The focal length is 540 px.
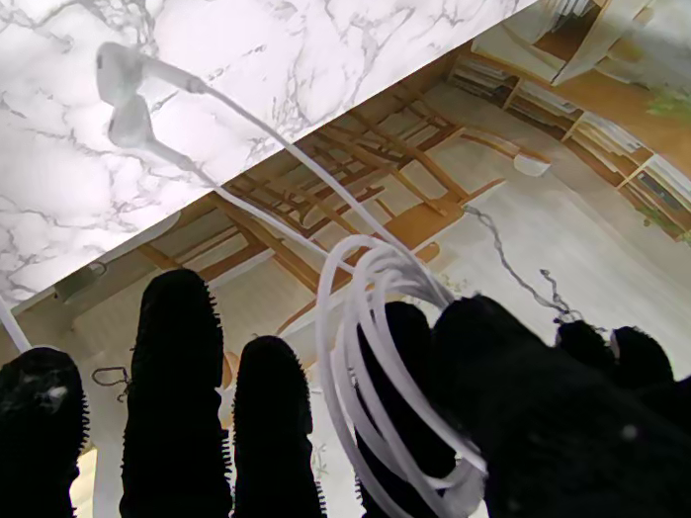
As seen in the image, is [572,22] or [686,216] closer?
[686,216]

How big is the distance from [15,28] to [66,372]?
22.1 centimetres

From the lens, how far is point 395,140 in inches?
35.57

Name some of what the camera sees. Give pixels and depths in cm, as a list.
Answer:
- earbuds [124, 99]: 32.7 cm

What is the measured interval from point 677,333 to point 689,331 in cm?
1.8

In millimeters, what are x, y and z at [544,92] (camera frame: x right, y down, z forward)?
(343, -289, 992)

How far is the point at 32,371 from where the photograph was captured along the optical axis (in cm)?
9.0

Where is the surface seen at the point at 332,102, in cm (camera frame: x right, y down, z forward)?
(-1.3, -14.5, 51.2)

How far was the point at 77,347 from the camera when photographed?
0.660 meters

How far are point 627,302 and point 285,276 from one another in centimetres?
45.3

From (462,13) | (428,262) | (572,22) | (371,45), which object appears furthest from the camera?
(572,22)

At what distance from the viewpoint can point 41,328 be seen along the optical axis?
2.220 feet

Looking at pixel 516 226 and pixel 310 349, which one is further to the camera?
pixel 516 226

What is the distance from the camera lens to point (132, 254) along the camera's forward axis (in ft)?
2.469

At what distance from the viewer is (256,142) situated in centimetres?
47.8

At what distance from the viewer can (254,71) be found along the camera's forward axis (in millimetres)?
395

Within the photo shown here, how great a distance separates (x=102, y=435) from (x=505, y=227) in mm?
597

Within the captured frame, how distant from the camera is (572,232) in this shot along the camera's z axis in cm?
79.7
